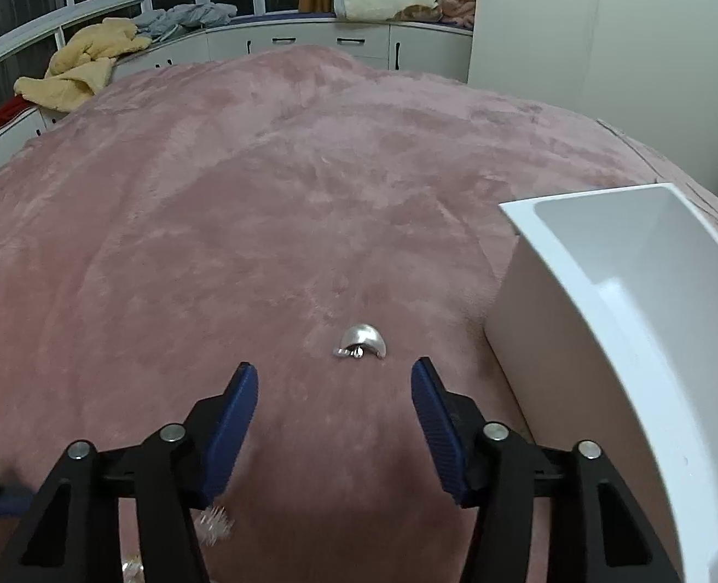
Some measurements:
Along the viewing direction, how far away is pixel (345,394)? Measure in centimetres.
~17.3cm
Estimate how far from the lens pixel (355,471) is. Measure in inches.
~5.8in
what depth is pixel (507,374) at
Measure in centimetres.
~17.9cm
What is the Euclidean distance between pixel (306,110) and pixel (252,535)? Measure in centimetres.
~42.4cm
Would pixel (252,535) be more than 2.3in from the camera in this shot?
yes
